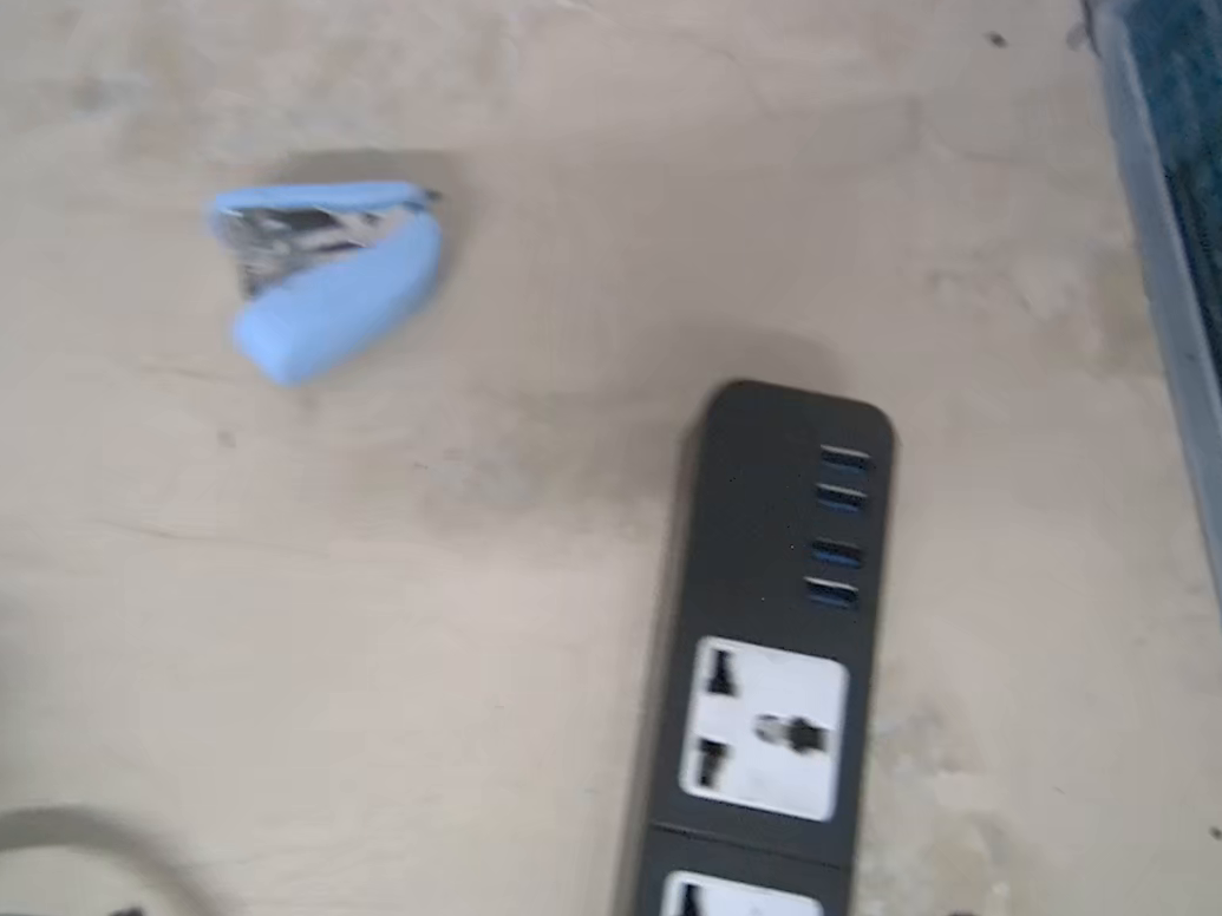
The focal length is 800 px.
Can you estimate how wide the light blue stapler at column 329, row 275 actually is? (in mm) Around 54 millimeters, I'd say.
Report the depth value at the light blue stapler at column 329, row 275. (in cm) About 21.1 centimeters.
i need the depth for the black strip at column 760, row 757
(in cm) Roughly 18.8 centimeters from the viewpoint.
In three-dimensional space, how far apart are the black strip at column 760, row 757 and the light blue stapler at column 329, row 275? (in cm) ~15.8 centimeters
